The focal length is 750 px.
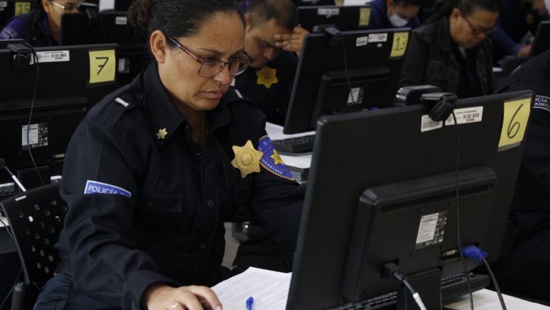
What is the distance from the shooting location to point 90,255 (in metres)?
1.36

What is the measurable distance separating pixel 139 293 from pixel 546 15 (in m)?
5.11

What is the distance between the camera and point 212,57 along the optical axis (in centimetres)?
153

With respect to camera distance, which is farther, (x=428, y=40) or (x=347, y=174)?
(x=428, y=40)

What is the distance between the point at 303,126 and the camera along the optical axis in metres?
2.70

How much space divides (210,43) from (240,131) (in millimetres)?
248

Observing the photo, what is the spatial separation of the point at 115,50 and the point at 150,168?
66cm

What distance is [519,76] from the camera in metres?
2.13

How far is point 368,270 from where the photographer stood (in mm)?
1135

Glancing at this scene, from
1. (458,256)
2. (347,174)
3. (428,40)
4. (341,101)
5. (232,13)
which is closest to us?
(347,174)

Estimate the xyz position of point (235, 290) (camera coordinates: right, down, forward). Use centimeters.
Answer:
(-7, 26, 142)

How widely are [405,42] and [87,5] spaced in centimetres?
154

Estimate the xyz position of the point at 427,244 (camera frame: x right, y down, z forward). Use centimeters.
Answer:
(24, 14, 120)

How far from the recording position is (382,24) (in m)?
5.36

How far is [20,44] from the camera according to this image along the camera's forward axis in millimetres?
1850

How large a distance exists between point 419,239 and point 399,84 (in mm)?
2125

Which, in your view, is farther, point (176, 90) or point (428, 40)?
point (428, 40)

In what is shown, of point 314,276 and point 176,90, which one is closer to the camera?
point 314,276

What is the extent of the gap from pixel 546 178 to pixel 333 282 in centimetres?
109

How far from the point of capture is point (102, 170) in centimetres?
143

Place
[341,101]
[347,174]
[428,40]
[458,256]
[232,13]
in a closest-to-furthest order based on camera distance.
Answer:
1. [347,174]
2. [458,256]
3. [232,13]
4. [341,101]
5. [428,40]

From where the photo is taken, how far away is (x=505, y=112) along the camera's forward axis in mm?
1259

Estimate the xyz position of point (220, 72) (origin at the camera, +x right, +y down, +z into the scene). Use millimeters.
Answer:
(-112, -168, 1536)
